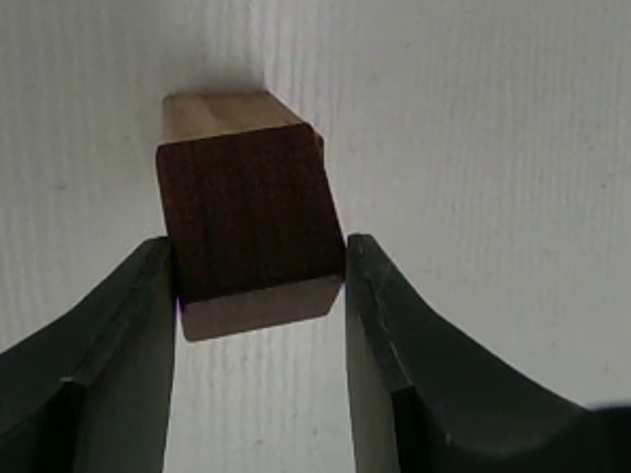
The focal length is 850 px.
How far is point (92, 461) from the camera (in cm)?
8.8
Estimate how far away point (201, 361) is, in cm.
23.9
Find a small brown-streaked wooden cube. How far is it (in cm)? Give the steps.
Location: (252, 222)
Edge pixels: (167, 221), (329, 194)
Apparent size = sqrt((329 - 167)^2 + (221 - 194)^2) = 164 px
True size ≈ 2.8 cm
Distance from the camera = focal length * true size / apparent size = 850 * 2.8 / 164 = 14.5 cm
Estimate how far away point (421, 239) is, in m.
0.245
